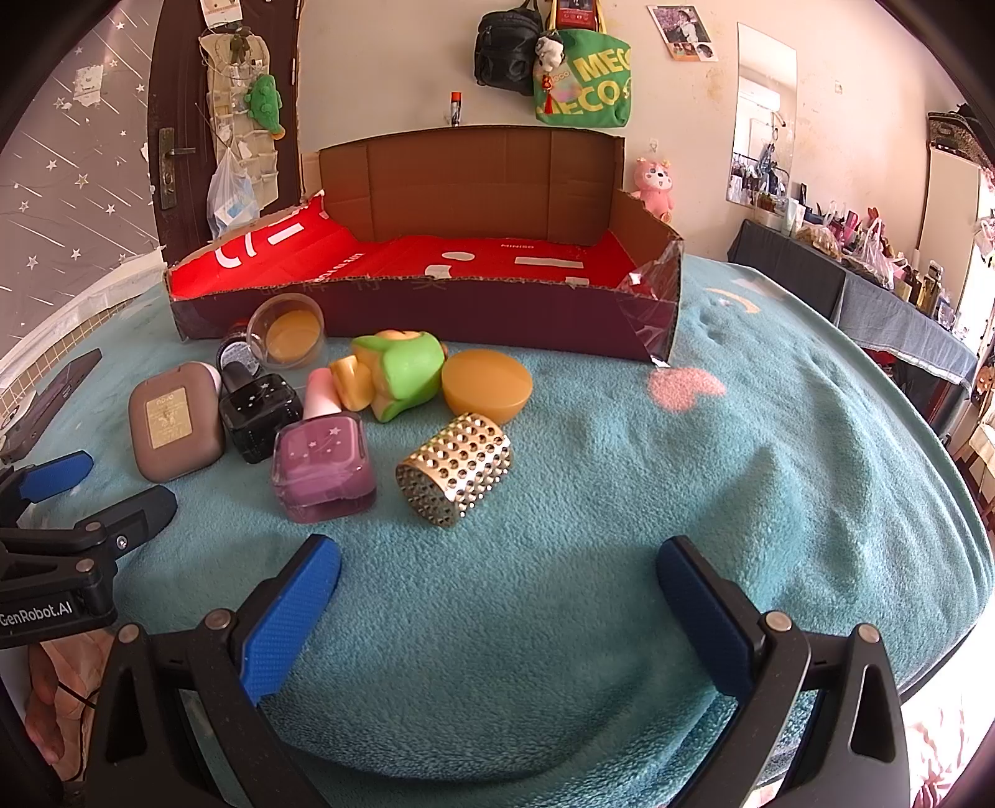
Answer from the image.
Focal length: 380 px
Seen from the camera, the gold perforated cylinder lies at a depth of 108 mm.
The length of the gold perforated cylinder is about 37 mm.
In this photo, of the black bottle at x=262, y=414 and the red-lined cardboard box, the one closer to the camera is the black bottle.
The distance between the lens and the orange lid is 146 mm.
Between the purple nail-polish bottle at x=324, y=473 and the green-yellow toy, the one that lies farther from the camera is the green-yellow toy.
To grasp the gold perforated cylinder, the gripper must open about 24 mm.
